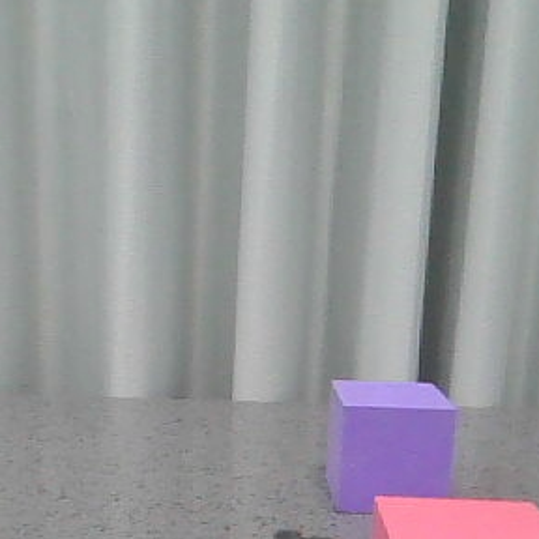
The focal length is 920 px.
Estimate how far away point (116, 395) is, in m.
0.71
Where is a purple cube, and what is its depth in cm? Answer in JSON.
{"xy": [390, 448], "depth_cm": 47.6}
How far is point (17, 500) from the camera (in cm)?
48.5
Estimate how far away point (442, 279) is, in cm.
72.7
